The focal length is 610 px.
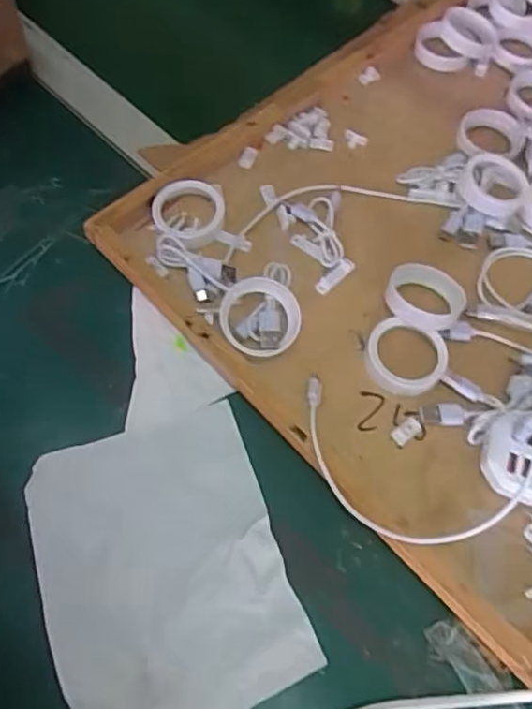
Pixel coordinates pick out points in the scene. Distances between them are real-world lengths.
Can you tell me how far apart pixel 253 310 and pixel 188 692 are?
22.7 centimetres

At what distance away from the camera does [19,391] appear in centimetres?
40.3

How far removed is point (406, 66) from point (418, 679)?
0.490 m

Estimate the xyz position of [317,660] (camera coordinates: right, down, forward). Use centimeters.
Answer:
(2.8, 16.7, 34.5)

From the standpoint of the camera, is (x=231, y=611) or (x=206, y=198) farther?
(x=206, y=198)

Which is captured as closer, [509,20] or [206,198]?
[206,198]

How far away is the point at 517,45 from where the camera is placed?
0.565 m

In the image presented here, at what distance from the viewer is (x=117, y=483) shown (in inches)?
14.53

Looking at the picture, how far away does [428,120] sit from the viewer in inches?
20.39

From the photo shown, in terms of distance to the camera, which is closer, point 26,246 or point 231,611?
point 231,611

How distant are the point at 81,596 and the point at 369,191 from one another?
1.146 feet

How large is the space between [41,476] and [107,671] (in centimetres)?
11.3

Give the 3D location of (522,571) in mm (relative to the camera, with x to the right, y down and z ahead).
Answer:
(149, 125, 363)

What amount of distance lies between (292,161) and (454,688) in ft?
1.248

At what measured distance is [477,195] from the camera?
468mm

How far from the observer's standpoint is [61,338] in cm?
42.0

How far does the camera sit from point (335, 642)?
1.148 feet

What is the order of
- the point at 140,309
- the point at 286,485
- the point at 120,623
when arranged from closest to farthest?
1. the point at 120,623
2. the point at 286,485
3. the point at 140,309

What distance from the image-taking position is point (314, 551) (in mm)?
368

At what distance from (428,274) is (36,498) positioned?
29.8 centimetres

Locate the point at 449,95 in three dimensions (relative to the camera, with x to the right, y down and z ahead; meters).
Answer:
(0.165, -0.235, 0.537)

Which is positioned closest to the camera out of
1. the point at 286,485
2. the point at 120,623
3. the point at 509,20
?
the point at 120,623

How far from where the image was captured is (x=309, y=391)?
0.386 m
